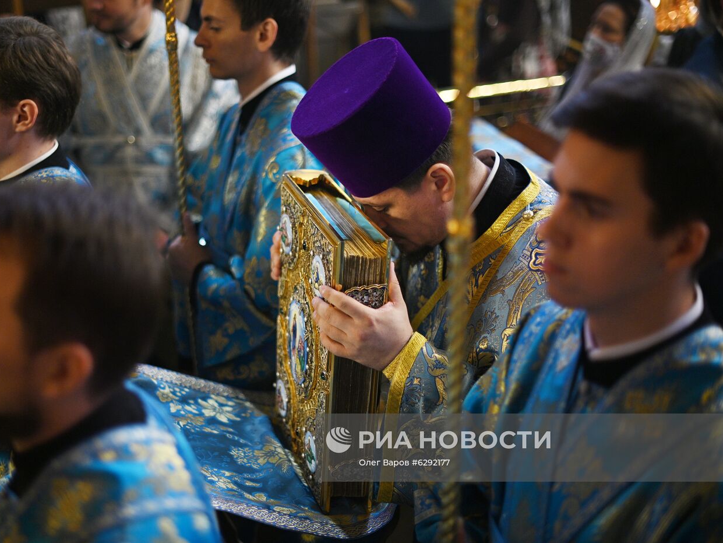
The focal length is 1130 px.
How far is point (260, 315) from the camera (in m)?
1.830
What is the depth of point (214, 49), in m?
1.893
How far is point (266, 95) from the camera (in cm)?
190.9
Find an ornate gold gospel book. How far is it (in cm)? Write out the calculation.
Pixel: (298, 344)
Opposite edges: (323, 508), (325, 172)
Apparent size = sqrt((325 - 323)^2 + (508 - 172)^2) = 336 px
Physical size: about 40.2 cm
Depth = focal length * physical size / apparent size = 1130 * 40.2 / 336 = 135.2 cm
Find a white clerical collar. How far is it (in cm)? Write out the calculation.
Pixel: (647, 340)
Opposite edges: (588, 356), (702, 311)
Apparent size = sqrt((702 - 588)^2 + (356 - 311)^2) = 123 px
Physical size: about 11.3 cm
Depth = focal length * physical size / apparent size = 1130 * 11.3 / 123 = 103.8 cm
